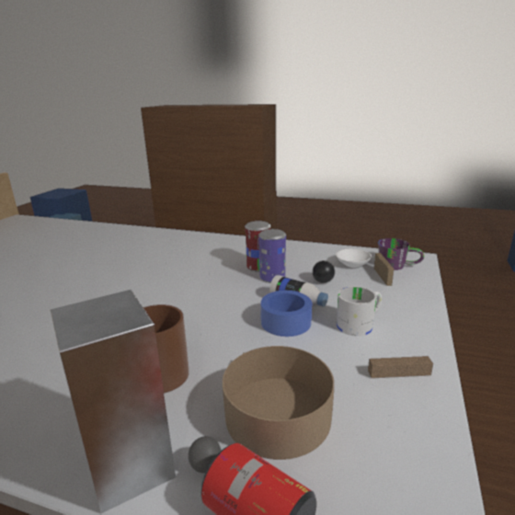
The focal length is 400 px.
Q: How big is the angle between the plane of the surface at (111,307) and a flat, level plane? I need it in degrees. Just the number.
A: 0
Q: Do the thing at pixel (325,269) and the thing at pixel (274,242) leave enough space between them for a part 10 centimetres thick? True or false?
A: False
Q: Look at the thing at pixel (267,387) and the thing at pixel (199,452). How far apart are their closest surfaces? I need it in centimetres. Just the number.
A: 3
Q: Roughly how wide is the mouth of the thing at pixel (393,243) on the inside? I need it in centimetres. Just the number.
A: 8
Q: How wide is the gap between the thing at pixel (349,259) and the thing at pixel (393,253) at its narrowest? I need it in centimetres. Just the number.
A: 2
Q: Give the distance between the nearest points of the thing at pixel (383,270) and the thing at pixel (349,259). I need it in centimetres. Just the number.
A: 1
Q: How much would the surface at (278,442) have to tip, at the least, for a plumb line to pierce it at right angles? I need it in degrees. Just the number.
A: 89
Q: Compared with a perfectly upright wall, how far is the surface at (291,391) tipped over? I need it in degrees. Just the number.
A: 90
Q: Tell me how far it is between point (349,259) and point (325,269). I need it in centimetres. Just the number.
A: 18
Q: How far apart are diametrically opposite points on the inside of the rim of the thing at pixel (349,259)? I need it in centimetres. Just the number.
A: 9
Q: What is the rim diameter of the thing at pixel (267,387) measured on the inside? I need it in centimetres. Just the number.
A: 16
